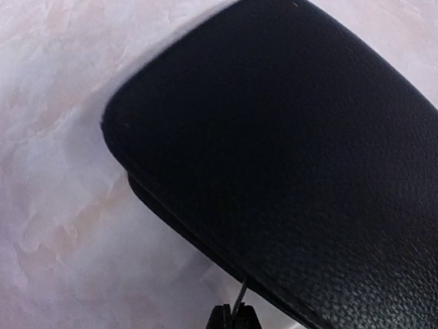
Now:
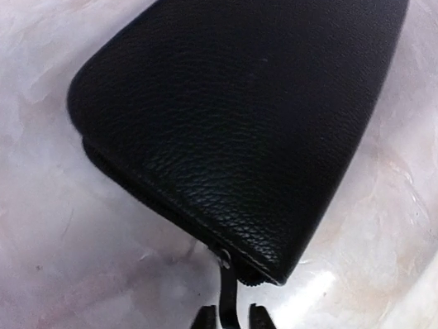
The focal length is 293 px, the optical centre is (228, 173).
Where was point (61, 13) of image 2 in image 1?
[33, 138]
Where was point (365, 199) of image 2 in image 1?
hidden
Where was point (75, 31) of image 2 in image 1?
[50, 163]
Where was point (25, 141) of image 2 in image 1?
[32, 293]
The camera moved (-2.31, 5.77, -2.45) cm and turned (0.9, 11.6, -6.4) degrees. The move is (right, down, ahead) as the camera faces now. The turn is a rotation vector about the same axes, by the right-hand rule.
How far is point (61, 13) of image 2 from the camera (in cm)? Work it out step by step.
Match in image 1: (33, 138)
Lens distortion: too large to triangulate
Estimated depth ≈ 12.0 cm
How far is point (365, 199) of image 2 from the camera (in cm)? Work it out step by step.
Match in image 1: hidden, so can't triangulate
Estimated depth ≈ 14.5 cm
